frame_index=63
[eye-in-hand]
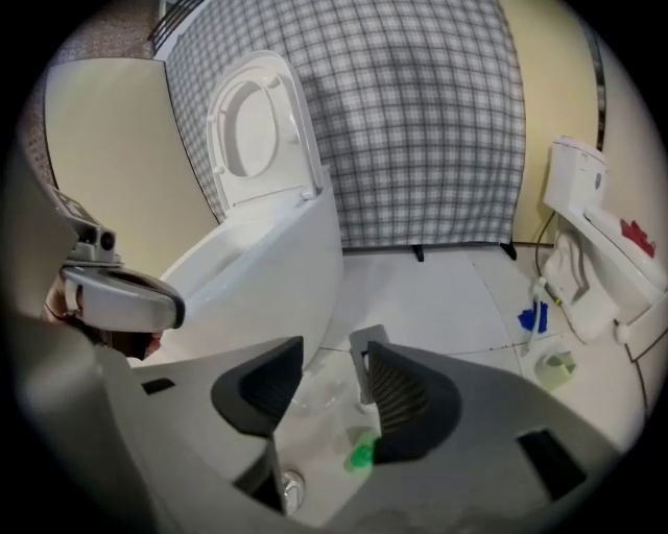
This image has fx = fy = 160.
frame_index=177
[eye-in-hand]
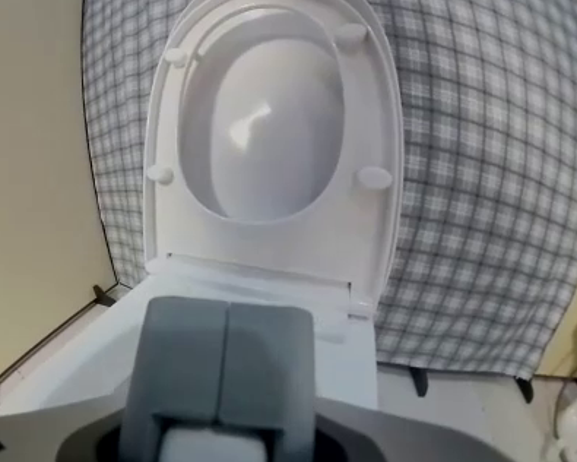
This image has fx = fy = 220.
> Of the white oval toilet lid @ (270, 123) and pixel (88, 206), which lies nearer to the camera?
The white oval toilet lid @ (270, 123)
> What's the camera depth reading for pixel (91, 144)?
71.0 cm
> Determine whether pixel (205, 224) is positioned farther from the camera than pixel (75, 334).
No
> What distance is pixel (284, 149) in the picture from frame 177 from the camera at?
33.4 cm
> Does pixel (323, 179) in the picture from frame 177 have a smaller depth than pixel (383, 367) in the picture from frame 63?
No
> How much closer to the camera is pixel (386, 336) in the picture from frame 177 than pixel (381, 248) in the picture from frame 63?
24.9 cm
